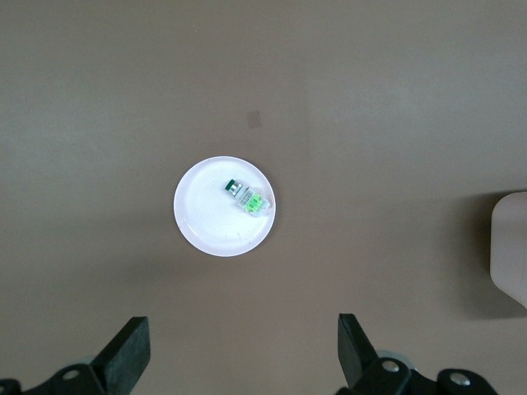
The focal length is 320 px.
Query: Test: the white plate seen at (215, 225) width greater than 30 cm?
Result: Nope
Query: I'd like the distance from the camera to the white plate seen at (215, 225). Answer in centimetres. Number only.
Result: 59.1
